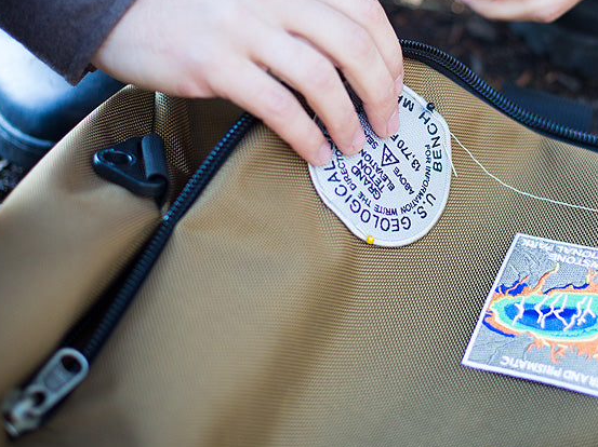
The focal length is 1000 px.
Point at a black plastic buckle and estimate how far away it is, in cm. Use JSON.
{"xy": [135, 166], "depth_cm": 45.3}
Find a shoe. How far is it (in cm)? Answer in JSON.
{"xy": [592, 14], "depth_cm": 72.0}
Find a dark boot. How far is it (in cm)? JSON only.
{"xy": [41, 91], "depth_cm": 59.7}
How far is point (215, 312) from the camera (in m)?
0.42
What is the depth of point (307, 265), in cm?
44.8
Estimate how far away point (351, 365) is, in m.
0.44
